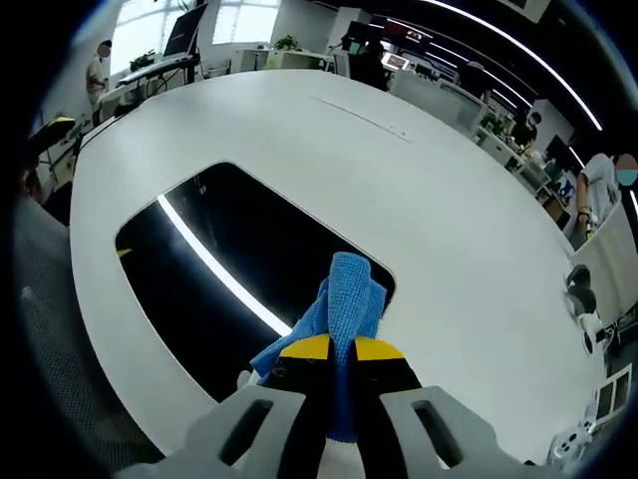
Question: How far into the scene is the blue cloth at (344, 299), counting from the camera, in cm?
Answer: 11.3 centimeters from the camera.

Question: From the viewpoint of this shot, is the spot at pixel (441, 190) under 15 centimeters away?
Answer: nope

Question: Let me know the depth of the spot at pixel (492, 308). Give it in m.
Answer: It's about 0.177 meters away.

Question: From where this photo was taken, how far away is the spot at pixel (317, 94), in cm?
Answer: 48.9 centimeters, roughly.

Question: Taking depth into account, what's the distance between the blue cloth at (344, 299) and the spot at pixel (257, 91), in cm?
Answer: approx 56.9 centimeters

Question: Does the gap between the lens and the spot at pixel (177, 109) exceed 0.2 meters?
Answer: yep

